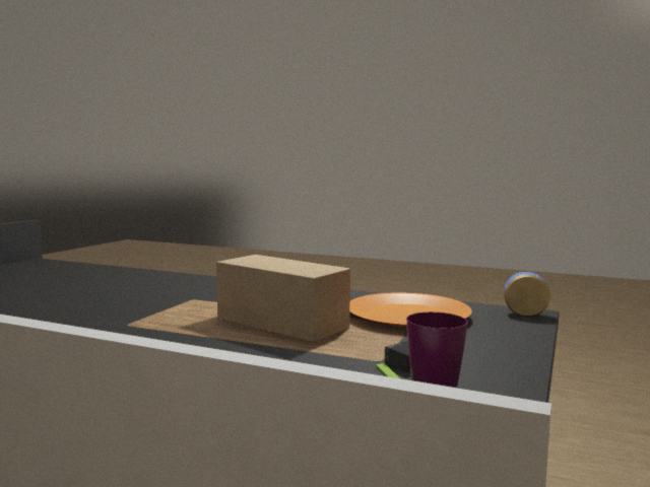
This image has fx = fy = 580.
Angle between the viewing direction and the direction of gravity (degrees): 81
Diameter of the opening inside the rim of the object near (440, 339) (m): 0.077
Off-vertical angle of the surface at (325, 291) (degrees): 0
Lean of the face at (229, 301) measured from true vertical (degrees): 0
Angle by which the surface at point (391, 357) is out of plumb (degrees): 0
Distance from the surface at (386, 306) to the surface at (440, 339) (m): 0.458
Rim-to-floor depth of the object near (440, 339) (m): 0.094
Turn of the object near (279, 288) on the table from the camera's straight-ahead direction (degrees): 52
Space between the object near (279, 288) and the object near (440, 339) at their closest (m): 0.216
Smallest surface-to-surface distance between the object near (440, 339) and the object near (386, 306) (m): 0.206
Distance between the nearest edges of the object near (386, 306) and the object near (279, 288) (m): 0.022
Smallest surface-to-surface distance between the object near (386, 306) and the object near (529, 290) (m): 0.072
